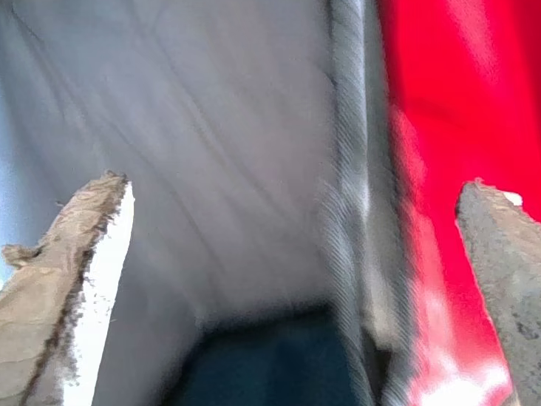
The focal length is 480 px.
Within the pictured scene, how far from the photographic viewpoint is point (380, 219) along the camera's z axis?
0.571 ft

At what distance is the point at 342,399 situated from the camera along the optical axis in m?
0.288

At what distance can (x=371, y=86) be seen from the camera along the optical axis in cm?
16.2

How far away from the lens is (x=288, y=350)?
347mm

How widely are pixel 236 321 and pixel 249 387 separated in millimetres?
73

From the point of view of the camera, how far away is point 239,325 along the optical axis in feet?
1.295

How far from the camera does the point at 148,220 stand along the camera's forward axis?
379 mm

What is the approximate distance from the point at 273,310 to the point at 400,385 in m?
0.202

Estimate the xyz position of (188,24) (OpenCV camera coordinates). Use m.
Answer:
(-0.052, -0.111, 0.297)

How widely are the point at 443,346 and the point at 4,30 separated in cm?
34.9

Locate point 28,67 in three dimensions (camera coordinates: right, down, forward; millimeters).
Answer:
(-177, -99, 344)

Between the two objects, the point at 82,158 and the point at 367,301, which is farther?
the point at 82,158

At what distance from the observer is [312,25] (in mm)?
271

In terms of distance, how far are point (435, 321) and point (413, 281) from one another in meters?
0.025

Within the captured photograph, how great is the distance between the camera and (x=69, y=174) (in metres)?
0.368

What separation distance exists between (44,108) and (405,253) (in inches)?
11.67

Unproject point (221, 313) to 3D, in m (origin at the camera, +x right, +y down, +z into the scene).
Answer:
(-0.042, 0.093, 0.395)

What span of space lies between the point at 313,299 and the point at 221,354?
0.283 feet

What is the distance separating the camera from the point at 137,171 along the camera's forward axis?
1.185 feet

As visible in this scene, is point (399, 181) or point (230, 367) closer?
point (399, 181)
